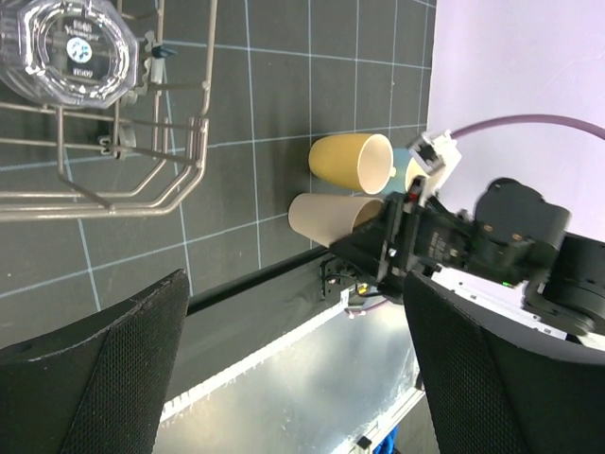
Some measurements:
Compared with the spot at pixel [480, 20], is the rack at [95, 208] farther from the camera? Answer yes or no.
no
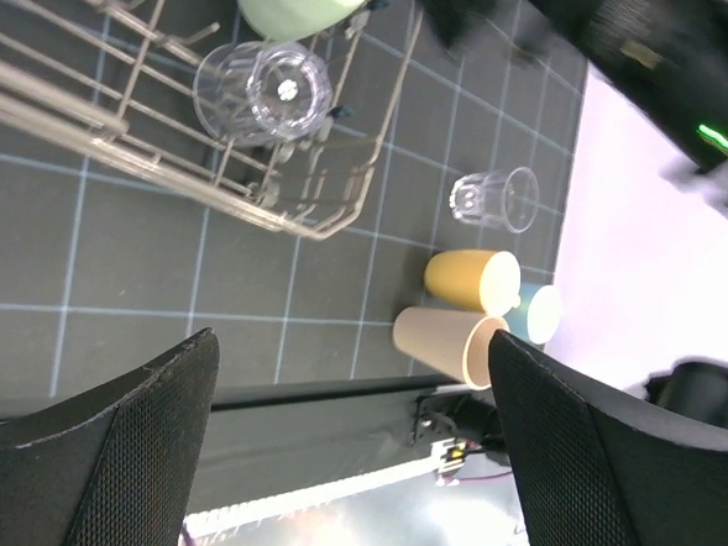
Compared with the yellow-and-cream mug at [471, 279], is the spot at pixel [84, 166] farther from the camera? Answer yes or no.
no
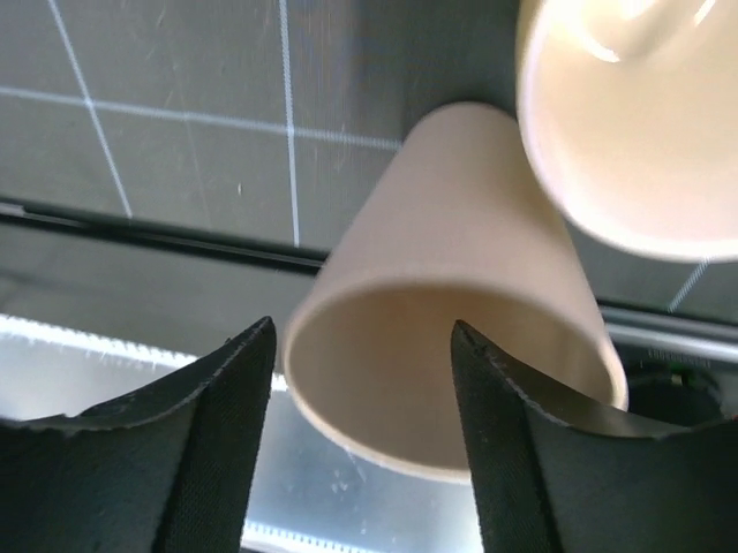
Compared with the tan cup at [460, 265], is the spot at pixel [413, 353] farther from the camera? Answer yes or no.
yes
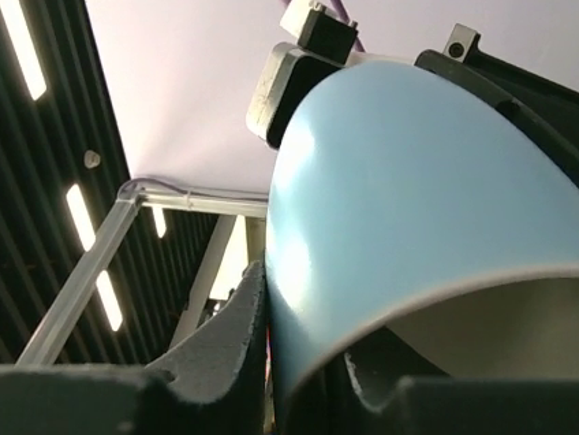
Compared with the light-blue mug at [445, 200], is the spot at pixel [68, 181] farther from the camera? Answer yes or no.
yes
